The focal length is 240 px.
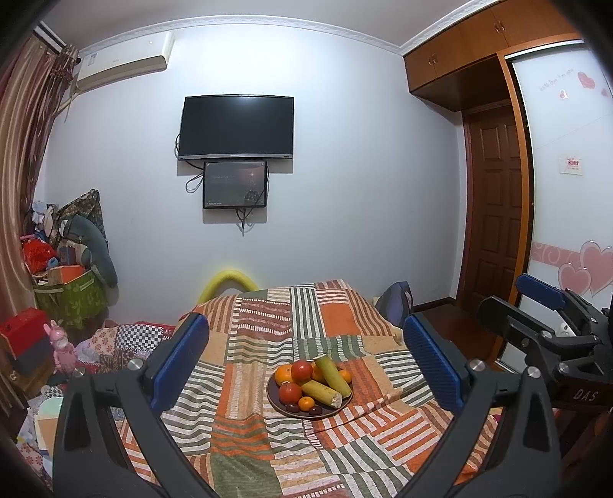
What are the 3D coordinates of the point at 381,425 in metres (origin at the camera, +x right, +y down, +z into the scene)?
(0.142, 0.338, 0.336)

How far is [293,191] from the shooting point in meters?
1.506

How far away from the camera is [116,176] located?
113.5cm

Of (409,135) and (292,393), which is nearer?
(292,393)

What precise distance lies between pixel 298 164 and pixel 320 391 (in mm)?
1356

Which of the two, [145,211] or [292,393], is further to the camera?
[145,211]

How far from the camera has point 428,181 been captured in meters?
1.807

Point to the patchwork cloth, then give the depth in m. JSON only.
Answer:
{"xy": [267, 318], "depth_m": 0.732}

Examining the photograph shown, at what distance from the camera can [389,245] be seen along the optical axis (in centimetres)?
178.9

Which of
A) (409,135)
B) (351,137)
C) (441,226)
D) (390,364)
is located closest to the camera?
(390,364)

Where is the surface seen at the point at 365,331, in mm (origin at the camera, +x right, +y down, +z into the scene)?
(190, 277, 721)

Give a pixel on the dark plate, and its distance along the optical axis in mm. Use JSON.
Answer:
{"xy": [277, 400], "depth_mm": 424}

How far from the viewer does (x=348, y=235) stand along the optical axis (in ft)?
5.480

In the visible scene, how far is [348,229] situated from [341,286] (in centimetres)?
75.3

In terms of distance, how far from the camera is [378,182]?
1669mm

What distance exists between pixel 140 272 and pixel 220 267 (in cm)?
59.1

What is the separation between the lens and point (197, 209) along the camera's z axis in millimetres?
1353

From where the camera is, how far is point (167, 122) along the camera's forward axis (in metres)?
1.182

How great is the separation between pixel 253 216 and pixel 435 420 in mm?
1395
